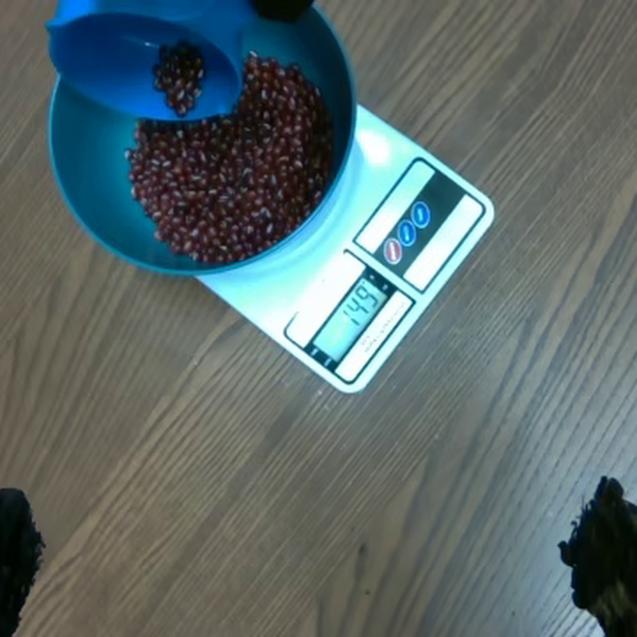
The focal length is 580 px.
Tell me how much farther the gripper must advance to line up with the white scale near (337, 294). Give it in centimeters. 26.4 centimeters.
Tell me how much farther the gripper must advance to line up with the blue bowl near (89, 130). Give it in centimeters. 27.6 centimeters.
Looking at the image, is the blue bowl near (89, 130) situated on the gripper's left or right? Left.
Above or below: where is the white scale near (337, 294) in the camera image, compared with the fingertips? Above.
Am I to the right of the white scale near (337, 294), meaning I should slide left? No.
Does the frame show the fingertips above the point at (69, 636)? Yes.
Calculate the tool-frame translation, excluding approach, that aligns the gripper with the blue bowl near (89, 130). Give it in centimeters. Left: 13.3 centimeters, up: 2.5 centimeters.
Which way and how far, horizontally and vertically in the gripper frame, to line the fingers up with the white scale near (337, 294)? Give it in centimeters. Right: 1.2 centimeters, down: 7.4 centimeters.
